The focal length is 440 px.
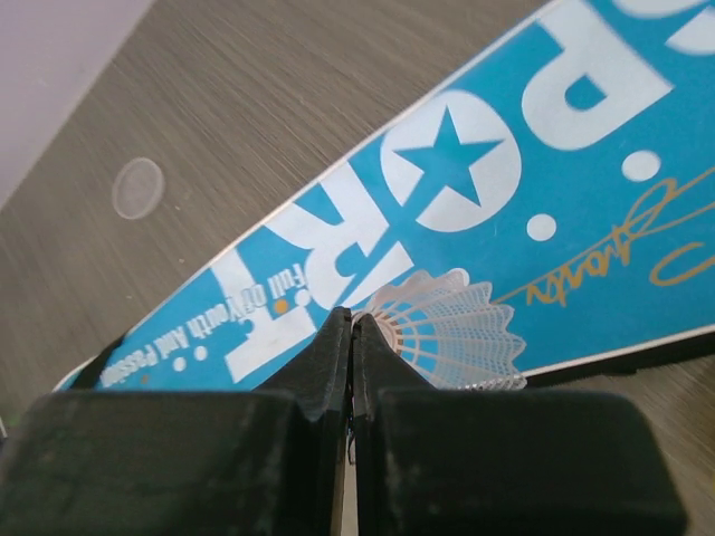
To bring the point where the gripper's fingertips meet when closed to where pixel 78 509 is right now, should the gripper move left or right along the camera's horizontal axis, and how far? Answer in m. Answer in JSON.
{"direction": "left", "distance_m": 0.016}

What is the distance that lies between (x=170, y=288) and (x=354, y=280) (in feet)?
0.656

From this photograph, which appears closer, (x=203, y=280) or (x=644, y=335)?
(x=644, y=335)

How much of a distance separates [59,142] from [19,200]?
0.305 feet

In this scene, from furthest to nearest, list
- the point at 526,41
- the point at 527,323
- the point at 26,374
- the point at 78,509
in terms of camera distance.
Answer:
1. the point at 26,374
2. the point at 526,41
3. the point at 527,323
4. the point at 78,509

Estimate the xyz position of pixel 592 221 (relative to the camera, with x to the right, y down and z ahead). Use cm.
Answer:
(14.2, -2.8, 26.5)

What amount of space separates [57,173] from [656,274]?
61.6cm

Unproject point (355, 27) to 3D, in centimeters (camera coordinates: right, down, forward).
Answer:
(-0.3, -21.4, 38.6)

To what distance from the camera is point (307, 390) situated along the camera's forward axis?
8.1 centimetres

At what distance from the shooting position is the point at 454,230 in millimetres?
302

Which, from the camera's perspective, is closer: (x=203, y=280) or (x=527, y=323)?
(x=527, y=323)

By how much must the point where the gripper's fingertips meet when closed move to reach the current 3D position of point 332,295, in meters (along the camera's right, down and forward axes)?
(-0.017, 0.003, 0.179)

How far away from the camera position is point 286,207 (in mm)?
350

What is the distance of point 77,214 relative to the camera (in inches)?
19.51

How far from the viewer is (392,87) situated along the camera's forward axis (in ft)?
1.179

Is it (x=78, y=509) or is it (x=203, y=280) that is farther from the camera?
(x=203, y=280)

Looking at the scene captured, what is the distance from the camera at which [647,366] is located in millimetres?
240

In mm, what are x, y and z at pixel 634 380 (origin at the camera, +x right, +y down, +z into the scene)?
(161, 66, 254)

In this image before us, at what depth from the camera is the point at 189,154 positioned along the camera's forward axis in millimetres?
440

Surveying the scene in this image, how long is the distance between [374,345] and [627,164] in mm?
237

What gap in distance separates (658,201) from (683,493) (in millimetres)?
162

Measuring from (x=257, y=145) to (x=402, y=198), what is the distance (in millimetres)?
165

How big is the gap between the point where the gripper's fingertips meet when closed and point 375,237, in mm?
180

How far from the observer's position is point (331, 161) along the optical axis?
0.370 metres

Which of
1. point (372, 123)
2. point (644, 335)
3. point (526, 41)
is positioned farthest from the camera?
point (372, 123)

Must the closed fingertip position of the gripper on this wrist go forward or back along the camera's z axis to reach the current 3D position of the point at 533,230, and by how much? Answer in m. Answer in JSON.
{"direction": "forward", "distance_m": 0.130}

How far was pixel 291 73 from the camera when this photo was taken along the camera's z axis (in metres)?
0.406
